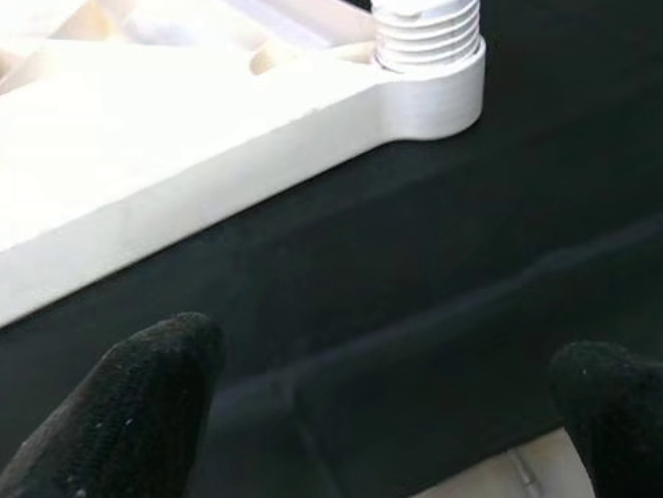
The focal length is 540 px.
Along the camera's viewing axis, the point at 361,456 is 8.1 inches out.
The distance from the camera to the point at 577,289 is 7.8 inches.
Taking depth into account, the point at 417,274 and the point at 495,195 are 2.2 inches apart.
